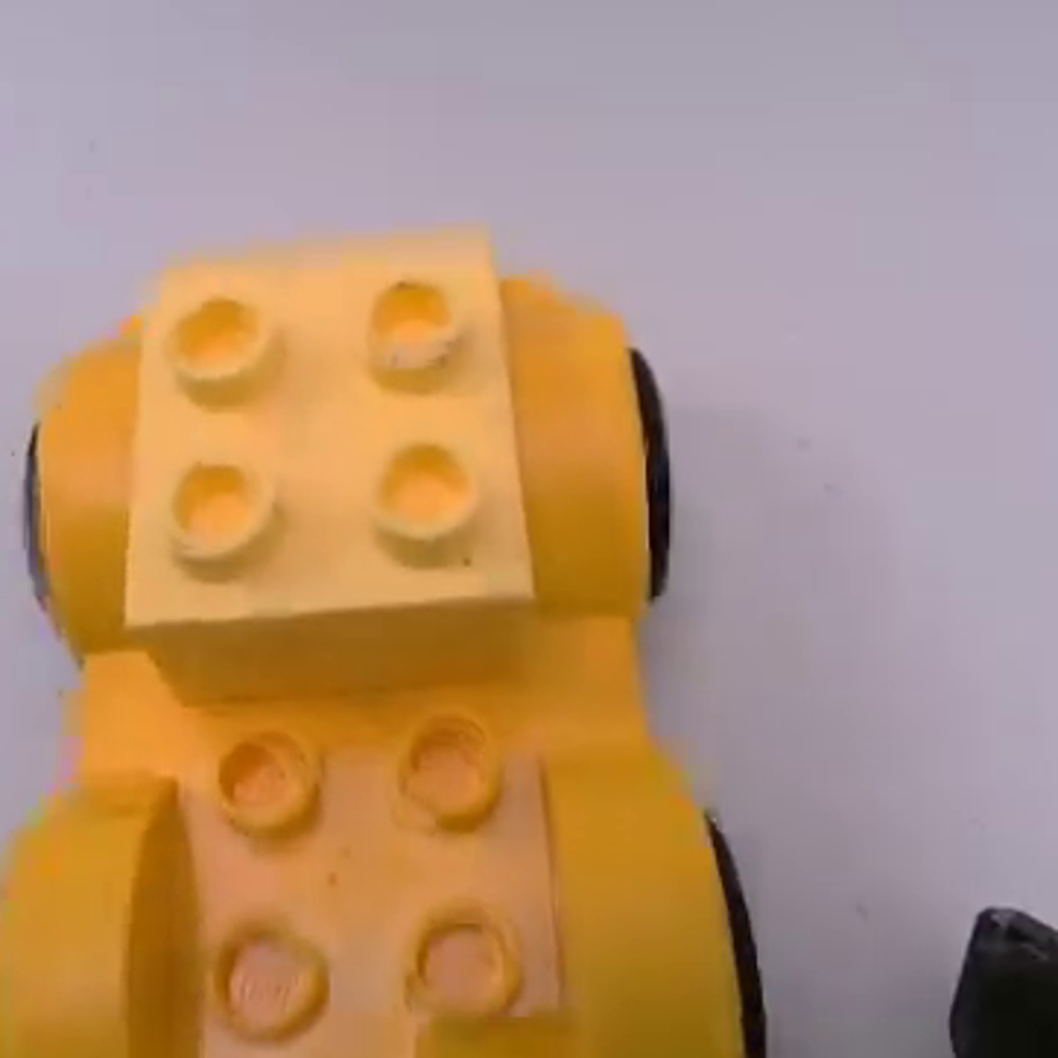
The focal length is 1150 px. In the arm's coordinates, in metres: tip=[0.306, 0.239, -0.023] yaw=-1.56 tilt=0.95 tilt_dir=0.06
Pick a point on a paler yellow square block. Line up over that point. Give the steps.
Paler yellow square block: at (331, 448)
Where the gripper would land: (400, 983)
Gap right in the picture ~ -0.005 m
Gap up in the picture ~ 0.038 m
Picture right, in the arm's axes = (cos(yaw), sin(yaw)) = (cos(-1.56), sin(-1.56)) = (0.011, -1.000)
Picture up, in the arm's axes = (-sin(yaw), cos(yaw)) = (1.000, 0.011)
Move = gap right * picture right + gap up * picture up = -0.005 * (0.011, -1.000) + 0.038 * (1.000, 0.011) = (0.038, 0.005) m
Target = tip + move = (0.306, 0.239) + (0.038, 0.005) = (0.344, 0.244) m
Length of the move = sqrt(0.038**2 + 0.005**2) = 0.038 m
Lined up already (within 0.02 m)? 0.038 >= 0.02, so no
